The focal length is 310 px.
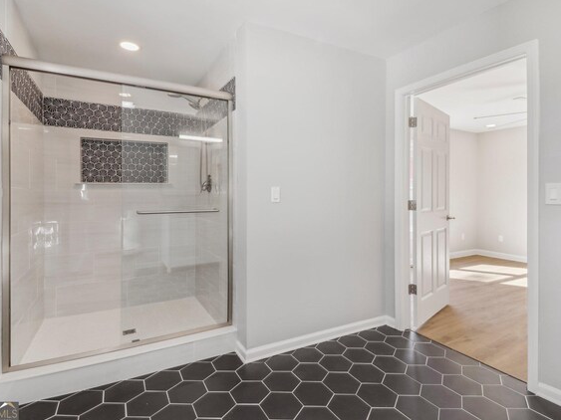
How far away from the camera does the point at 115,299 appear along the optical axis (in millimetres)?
2946

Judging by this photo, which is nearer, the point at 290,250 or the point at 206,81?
the point at 290,250

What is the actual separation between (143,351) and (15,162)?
1.49 metres

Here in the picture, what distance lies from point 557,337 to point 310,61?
242 centimetres

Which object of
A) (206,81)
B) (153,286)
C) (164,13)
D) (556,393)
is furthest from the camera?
(206,81)

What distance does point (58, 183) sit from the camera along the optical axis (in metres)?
2.83

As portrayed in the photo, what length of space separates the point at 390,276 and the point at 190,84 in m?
2.85

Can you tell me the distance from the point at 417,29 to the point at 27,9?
107 inches

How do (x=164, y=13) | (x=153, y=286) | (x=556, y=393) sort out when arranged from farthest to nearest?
(x=153, y=286)
(x=164, y=13)
(x=556, y=393)

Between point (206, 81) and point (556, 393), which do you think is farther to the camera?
point (206, 81)

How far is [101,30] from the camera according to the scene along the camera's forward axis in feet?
7.64

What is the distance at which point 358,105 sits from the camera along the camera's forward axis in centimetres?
271

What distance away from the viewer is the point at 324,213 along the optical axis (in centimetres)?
256

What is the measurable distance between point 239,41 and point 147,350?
7.48ft

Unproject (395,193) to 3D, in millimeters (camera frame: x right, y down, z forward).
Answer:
(1015, -145, 2796)

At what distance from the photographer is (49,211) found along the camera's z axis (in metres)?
2.78

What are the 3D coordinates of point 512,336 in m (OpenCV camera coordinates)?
(1.94, 1.06, 2.66)

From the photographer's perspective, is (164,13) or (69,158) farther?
(69,158)

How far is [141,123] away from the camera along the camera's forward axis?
95.7 inches

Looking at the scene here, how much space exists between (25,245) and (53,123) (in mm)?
1174

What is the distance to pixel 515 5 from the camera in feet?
6.44

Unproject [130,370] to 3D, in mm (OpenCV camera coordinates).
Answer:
(-979, 1046, 2011)

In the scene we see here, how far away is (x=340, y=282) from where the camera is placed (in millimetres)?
2659
